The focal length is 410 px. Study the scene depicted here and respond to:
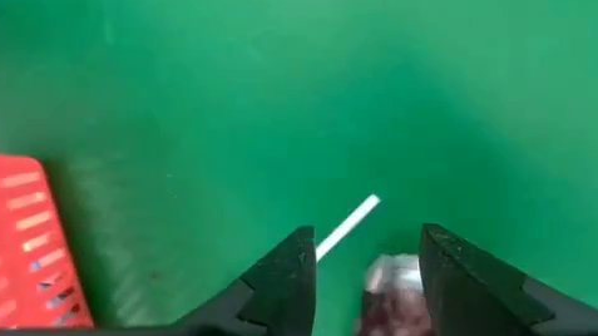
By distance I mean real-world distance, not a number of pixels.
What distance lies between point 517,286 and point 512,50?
7.1 centimetres

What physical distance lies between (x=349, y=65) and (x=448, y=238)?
0.191 feet

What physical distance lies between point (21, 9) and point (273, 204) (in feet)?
0.353

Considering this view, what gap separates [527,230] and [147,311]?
0.135 meters

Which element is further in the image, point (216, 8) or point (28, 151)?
point (28, 151)

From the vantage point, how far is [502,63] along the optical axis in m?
0.111

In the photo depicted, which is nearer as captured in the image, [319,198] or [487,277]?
[487,277]

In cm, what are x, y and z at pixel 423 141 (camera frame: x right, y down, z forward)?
(3.7, -0.8, 11.9)

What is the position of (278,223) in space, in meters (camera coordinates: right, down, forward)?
(-0.006, 0.019, 0.135)

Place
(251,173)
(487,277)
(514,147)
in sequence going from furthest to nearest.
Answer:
(251,173)
(514,147)
(487,277)

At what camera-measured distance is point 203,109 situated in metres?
0.134

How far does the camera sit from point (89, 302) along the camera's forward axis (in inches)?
6.25

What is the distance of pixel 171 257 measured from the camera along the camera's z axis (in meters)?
0.147

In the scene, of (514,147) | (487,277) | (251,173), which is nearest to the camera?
(487,277)

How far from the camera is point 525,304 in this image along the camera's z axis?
0.062 meters

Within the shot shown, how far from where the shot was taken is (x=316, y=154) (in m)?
0.128

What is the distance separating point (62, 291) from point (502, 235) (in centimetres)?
14.2

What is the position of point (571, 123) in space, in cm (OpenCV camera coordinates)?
(7.6, -1.2, 10.9)

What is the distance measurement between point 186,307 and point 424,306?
86mm

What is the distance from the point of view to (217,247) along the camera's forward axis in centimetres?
14.2

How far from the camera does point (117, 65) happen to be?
5.47 inches

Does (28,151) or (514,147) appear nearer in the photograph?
(514,147)

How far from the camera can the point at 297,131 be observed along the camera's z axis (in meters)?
0.128
